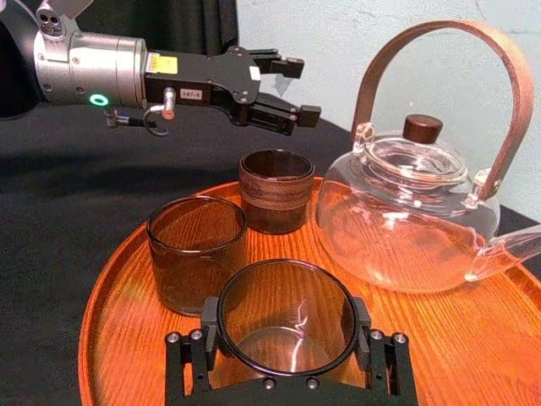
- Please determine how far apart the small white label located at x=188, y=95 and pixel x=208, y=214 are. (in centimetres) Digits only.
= 11.1
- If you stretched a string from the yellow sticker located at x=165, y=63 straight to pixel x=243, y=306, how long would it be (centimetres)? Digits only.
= 22.0
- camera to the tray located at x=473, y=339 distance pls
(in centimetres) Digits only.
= 22.9
